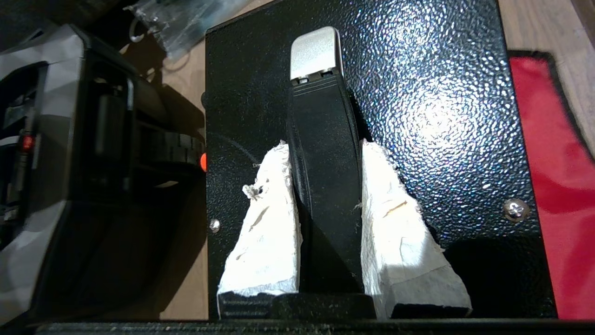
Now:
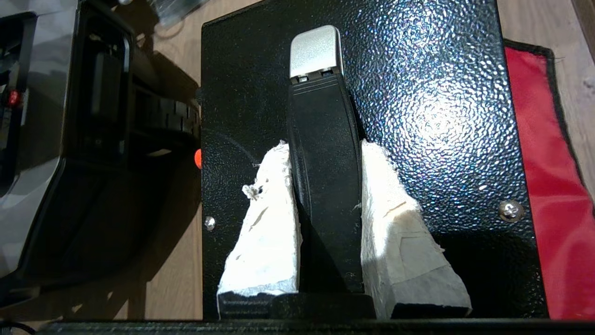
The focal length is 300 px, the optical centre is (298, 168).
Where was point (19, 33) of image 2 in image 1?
[35, 80]
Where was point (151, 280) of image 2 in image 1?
[164, 311]
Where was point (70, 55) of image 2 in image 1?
[75, 100]
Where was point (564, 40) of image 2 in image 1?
[570, 48]
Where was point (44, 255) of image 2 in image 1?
[55, 293]
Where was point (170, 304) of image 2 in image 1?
out of view
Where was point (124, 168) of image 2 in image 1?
[129, 203]
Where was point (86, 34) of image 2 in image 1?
[90, 79]
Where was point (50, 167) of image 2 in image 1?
[56, 209]
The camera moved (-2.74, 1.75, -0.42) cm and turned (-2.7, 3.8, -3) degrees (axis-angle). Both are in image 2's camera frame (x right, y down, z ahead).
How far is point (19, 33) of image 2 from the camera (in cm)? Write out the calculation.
Match in image 1: (35, 80)
Lens distortion: small
With the camera's turn undone = (35, 80) rotated by (2.7, -3.8, 3) degrees = (-2, 43)
Parallax in x = -2 − 19 = -21 px
Pixels from centre = -2 − 298 = -300 px
Depth = (focal length × move right − pixels from centre × move ahead) / parallax = (300 × (-2.74) − (-300) × (-0.42)) / (-21) = (-822 − 126) / (-21) = -948 / (-21) = 45.1 cm
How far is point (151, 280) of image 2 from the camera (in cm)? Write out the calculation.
Match in image 1: (164, 311)
Lens distortion: small
With the camera's turn undone = (164, 311) rotated by (2.7, -3.8, 3) degrees = (135, 291)
Parallax in x = 135 − 151 = -16 px
Pixels from centre = 135 − 298 = -163 px
Depth = (focal length × move right − pixels from centre × move ahead) / parallax = (300 × (-2.74) − (-163) × (-0.42)) / (-16) = (-822 − 68.46) / (-16) = -890.46 / (-16) = 55.7 cm
